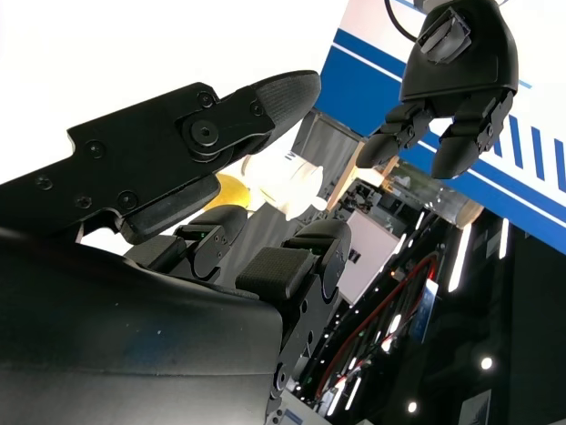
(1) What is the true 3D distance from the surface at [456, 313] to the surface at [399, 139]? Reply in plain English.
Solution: Best guess: 173.1 in.
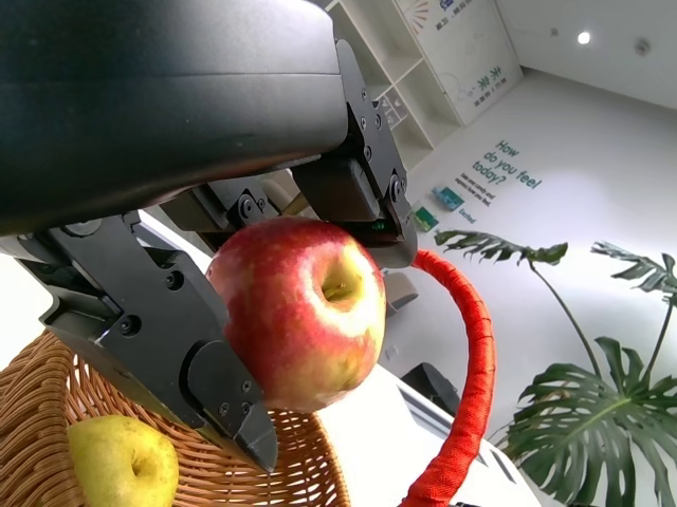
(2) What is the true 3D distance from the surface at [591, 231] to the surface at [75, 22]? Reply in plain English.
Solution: Best guess: 117.6 in.
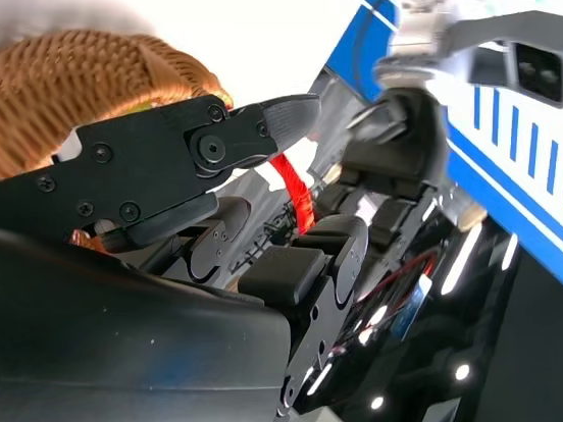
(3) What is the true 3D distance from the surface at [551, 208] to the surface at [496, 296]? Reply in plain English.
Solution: Best guess: 132.3 in.
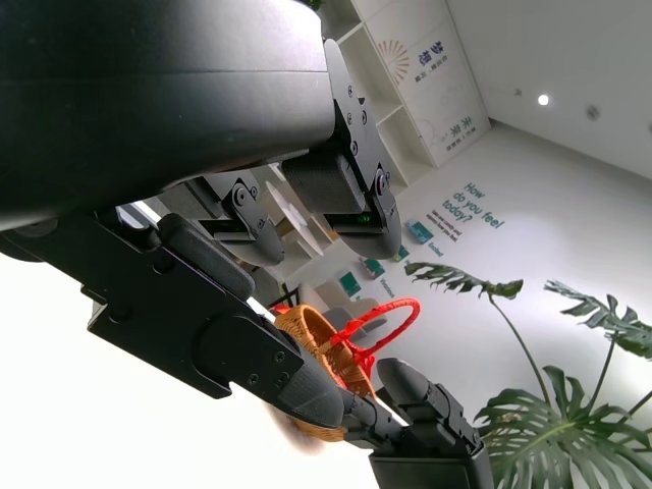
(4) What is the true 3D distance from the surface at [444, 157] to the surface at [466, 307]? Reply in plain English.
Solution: Best guess: 66.7 in.
